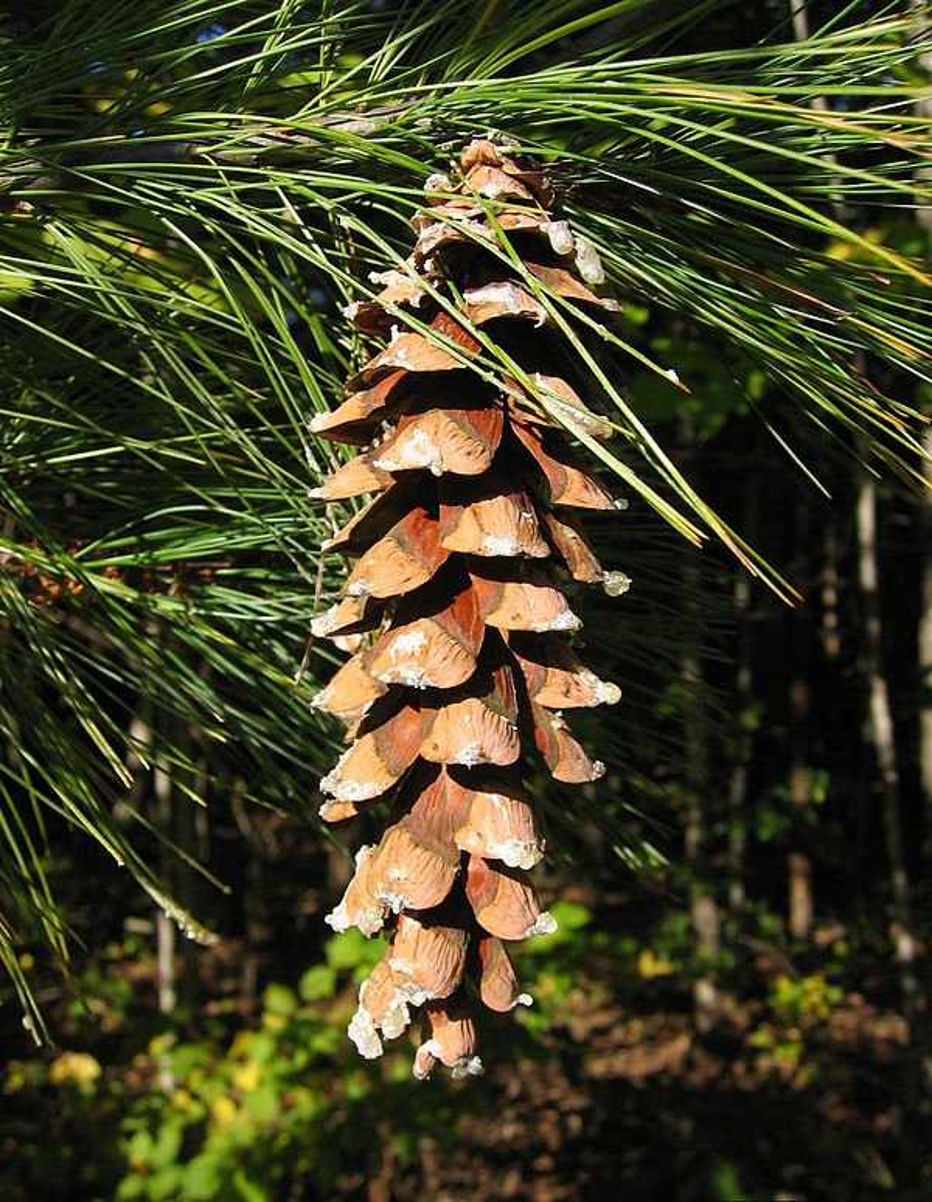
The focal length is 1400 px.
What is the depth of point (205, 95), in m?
0.22
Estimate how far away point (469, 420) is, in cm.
20.5
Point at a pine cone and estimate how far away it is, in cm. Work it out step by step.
Location: (459, 600)
Edge pixels: (420, 1073), (482, 142)
Size in the image = sqrt((482 - 420)^2 + (1073 - 142)^2) = 933 px
True size: about 13.8 cm
Distance = focal length * true size / size in the image = 1400 * 13.8 / 933 = 20.7 cm
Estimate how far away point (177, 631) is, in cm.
25.5
